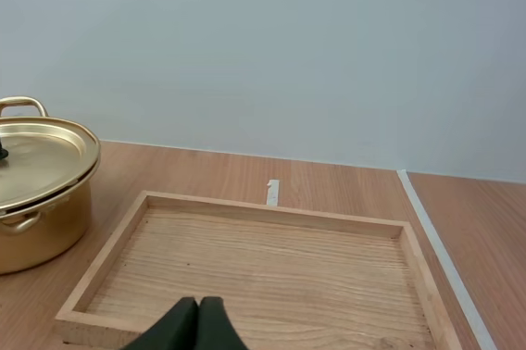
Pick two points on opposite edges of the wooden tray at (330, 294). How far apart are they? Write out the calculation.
True span ≈ 25.9 cm
Opposite edges: (92, 262), (447, 315)
Span in the image = √((447 - 92)² + (315 - 262)²) = 359 px
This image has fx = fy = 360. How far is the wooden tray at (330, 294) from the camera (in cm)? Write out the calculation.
Distance = focal length · true span / span in the image = 360 · 25.9 / 359 = 26.0 cm
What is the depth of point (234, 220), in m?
0.348
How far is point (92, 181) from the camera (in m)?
0.411
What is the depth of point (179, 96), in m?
0.449
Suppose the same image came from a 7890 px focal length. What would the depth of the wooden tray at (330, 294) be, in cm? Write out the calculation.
Distance = focal length · true span / span in the image = 7890 · 25.9 / 359 = 569.2 cm
